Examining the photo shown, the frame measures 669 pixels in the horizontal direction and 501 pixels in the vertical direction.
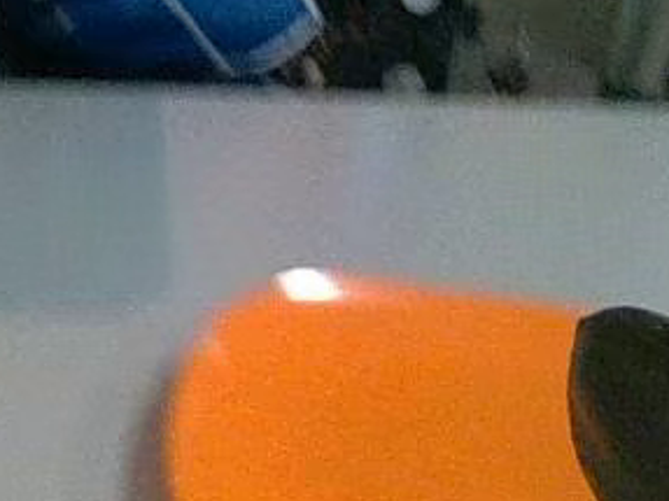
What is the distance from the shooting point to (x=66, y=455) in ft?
0.822

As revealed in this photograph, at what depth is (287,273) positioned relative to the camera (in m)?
0.382

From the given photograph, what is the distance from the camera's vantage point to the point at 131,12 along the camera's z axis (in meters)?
0.793

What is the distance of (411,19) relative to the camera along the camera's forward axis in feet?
3.455

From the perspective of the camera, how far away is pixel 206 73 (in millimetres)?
827

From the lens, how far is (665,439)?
89mm

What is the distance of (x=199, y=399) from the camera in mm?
264

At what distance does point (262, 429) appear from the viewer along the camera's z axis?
10.33 inches

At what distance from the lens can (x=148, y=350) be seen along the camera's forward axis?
311mm

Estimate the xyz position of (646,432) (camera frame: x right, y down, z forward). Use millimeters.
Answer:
(28, 17, 92)
